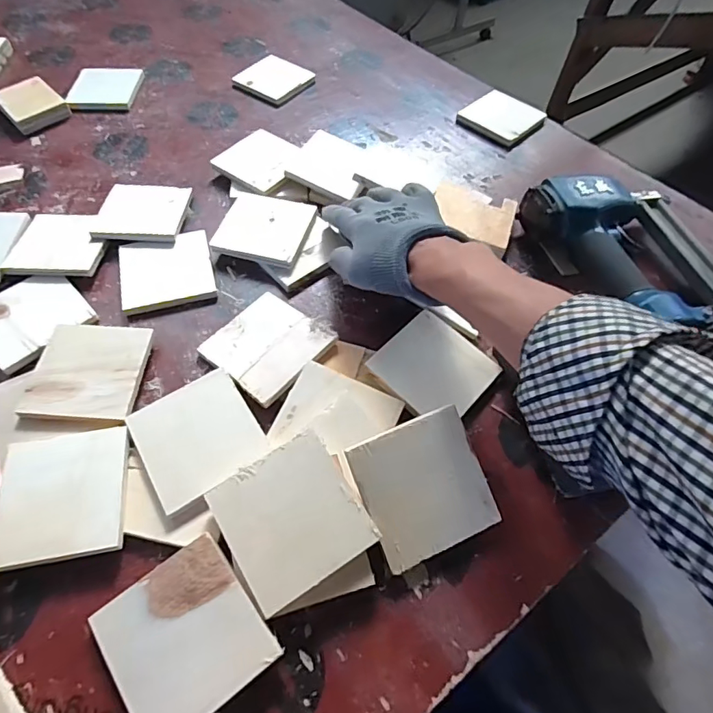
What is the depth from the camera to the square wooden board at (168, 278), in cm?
51.9
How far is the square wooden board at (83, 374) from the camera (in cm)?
43.6
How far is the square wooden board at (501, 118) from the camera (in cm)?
69.5
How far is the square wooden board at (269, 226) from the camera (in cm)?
54.1
